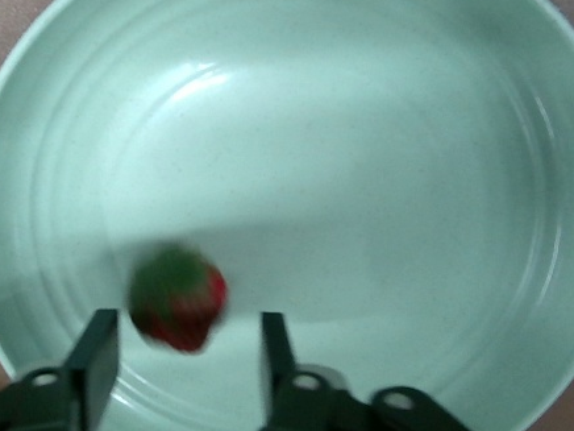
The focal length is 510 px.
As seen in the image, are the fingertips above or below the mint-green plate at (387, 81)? below
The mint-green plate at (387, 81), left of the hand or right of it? right
